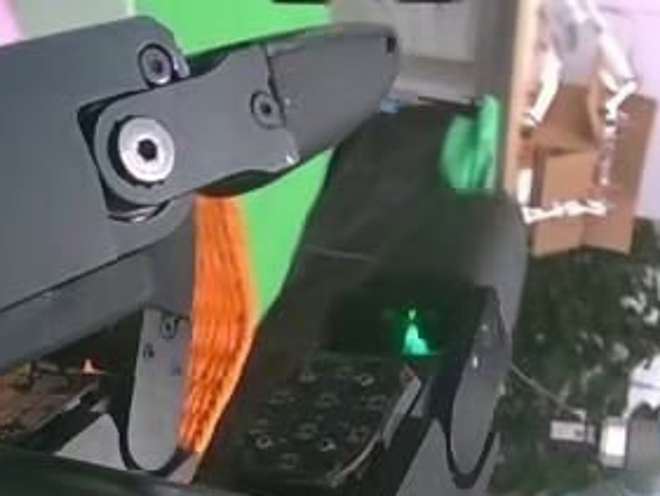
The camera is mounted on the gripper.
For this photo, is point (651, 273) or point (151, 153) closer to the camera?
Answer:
point (151, 153)
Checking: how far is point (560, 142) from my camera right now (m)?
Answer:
2.42 m
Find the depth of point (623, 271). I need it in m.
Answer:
4.53 m
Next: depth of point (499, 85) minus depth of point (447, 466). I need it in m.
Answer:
2.27 m
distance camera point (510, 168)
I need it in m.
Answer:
2.31 m
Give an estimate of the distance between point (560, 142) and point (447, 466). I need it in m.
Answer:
2.37 m
